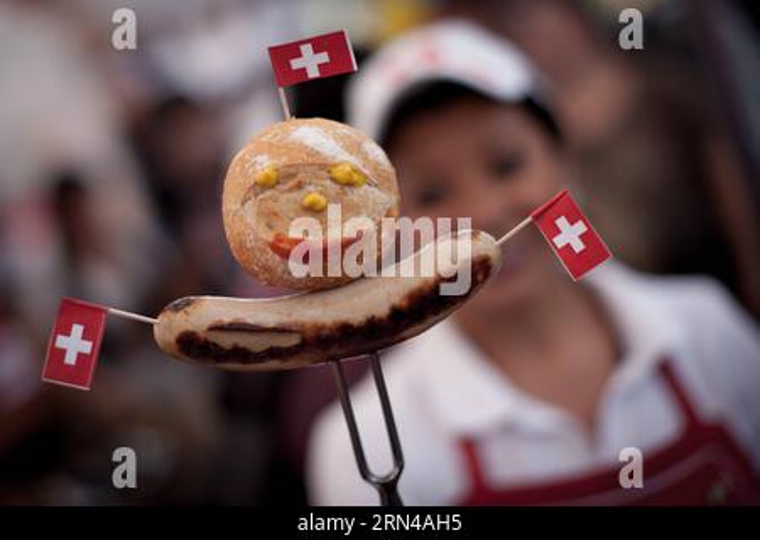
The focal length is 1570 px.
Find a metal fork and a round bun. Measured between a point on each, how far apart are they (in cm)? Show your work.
Metal fork: pixel (358, 451), depth ≈ 68.0 cm
Round bun: pixel (303, 193), depth ≈ 64.4 cm
Gap in the image plane ≈ 11.2 cm
Depth gap = 68.0 - 64.4 = 3.6 cm
Total distance = √(gap in the image plane² + depth gap²) = √(11.2² + 3.6²) = 11.8 cm
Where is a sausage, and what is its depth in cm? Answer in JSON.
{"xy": [323, 316], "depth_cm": 64.2}
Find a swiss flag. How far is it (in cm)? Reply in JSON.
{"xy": [75, 343], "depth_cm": 67.4}
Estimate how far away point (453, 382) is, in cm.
94.4
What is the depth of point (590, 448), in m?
0.920
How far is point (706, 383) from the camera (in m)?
0.949
